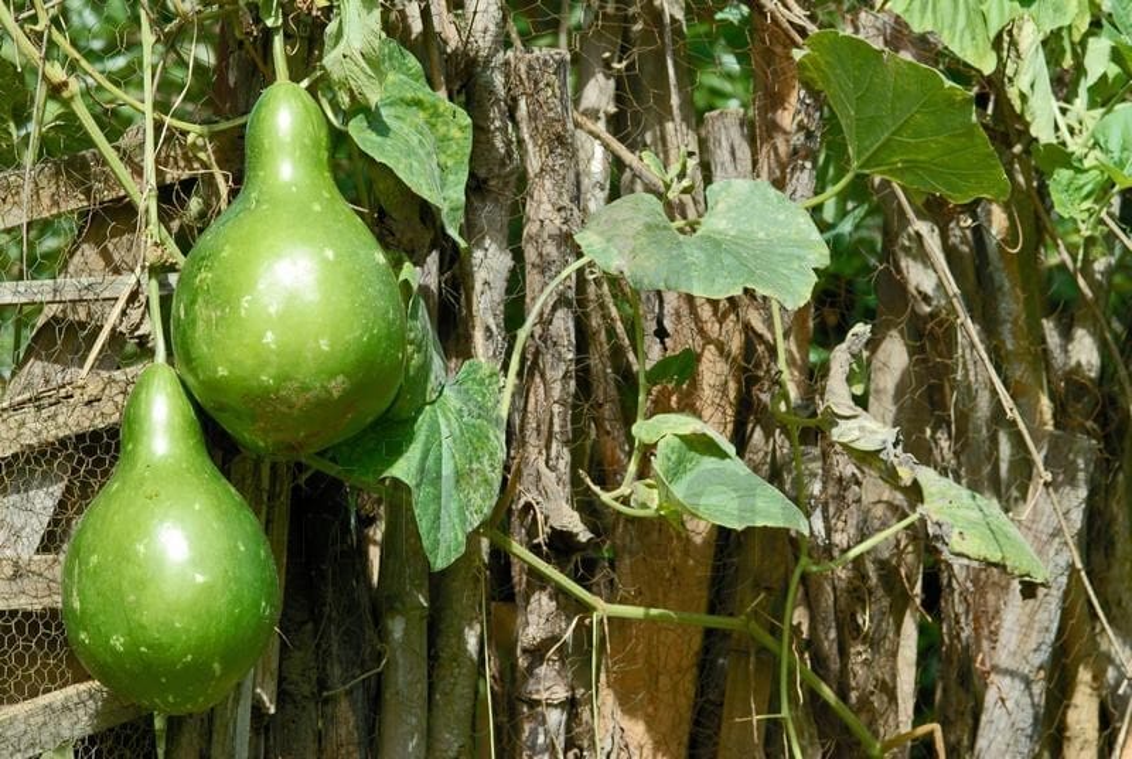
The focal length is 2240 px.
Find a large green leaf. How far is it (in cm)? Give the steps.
Position in the image: (716, 248)
Opposite edges: (575, 237), (827, 251)
Size in pixels = sqrt((827 - 575)**2 + (251 - 237)**2) = 252 px
True size ~ 19.5 cm
Distance from the camera = focal length * true size / size in pixels = 2240 * 19.5 / 252 = 173.3 cm
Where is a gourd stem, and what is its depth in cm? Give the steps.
Position in the image: (156, 317)
Opposite edges: (152, 268), (160, 363)
Size in pixels = sqrt((160 - 152)**2 + (363 - 268)**2) = 95 px
True size ~ 6.7 cm
Distance from the camera = focal length * true size / size in pixels = 2240 * 6.7 / 95 = 158.0 cm
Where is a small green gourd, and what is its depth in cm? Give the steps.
Position in the image: (167, 565)
Opposite edges: (159, 364), (176, 712)
Size in pixels = sqrt((176 - 159)**2 + (712 - 364)**2) = 348 px
True size ~ 23.1 cm
Distance from the camera = focal length * true size / size in pixels = 2240 * 23.1 / 348 = 148.7 cm
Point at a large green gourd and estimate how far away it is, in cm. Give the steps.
Position in the image: (289, 298)
Opposite edges: (283, 82), (295, 453)
Size in pixels = sqrt((295 - 283)**2 + (453 - 82)**2) = 371 px
True size ~ 24.6 cm
Distance from the camera = focal length * true size / size in pixels = 2240 * 24.6 / 371 = 148.5 cm
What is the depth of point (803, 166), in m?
2.00
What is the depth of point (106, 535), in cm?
148.1
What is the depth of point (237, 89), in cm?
180.7
